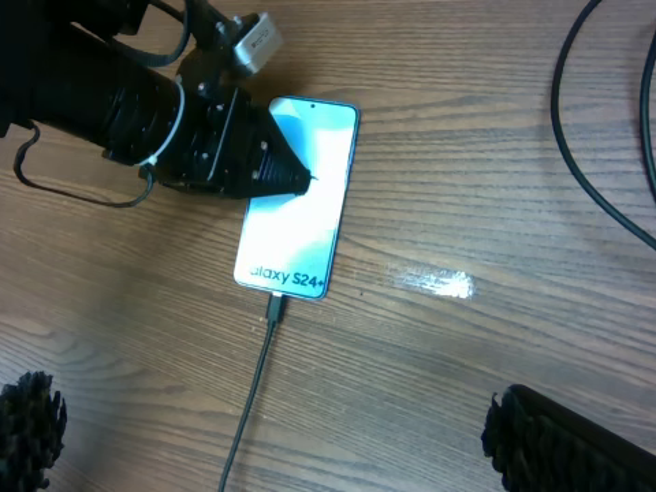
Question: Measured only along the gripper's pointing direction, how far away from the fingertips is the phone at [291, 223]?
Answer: 26.8 centimetres

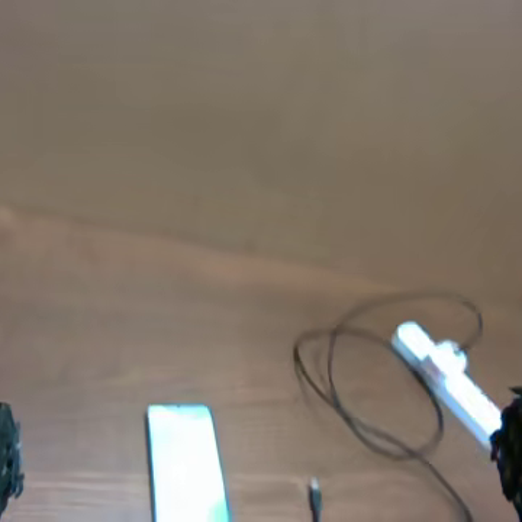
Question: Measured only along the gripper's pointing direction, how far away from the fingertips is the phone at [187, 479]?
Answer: 26.1 centimetres

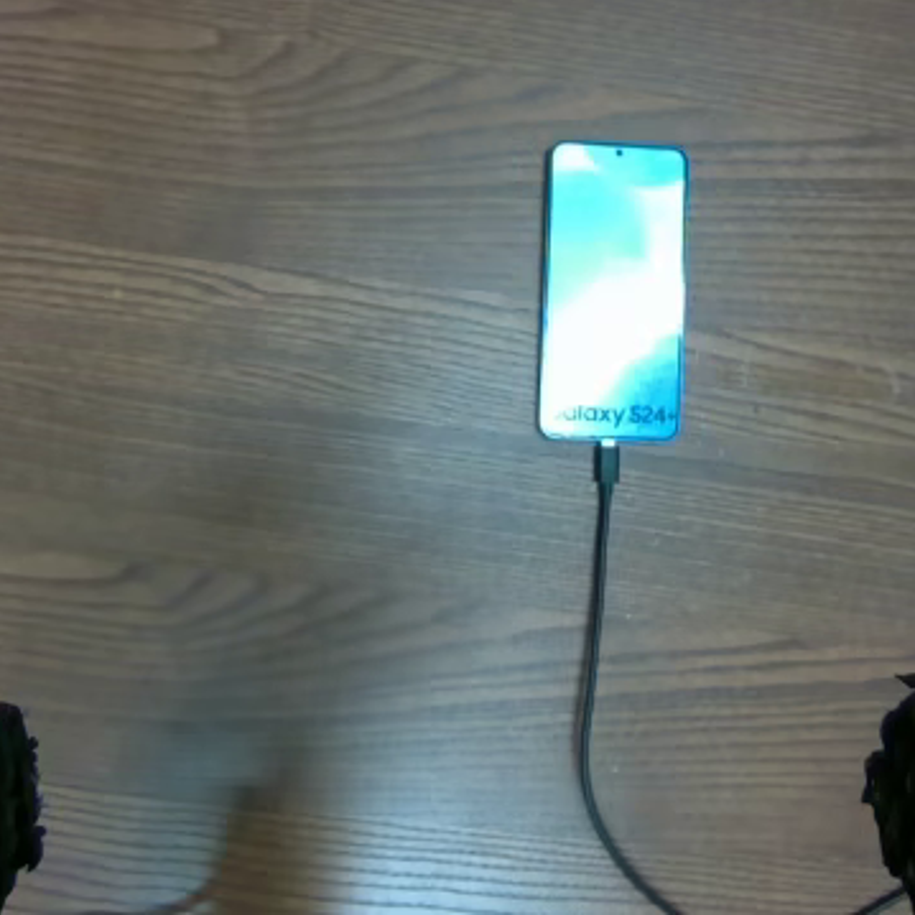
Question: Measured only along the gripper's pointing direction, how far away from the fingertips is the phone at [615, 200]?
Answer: 38.4 centimetres

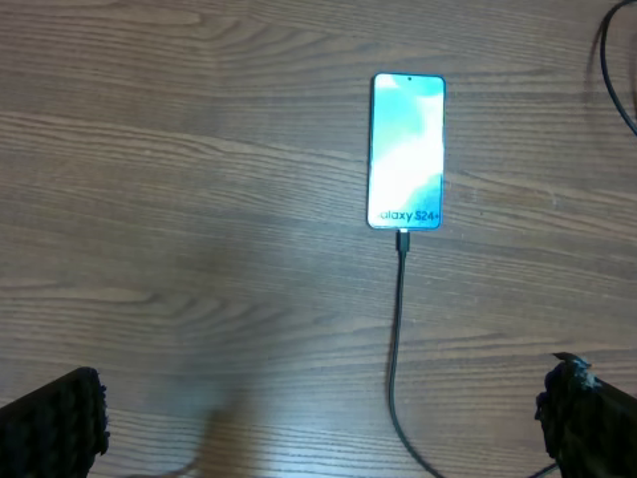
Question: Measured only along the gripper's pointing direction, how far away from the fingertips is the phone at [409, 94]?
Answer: 38.7 centimetres

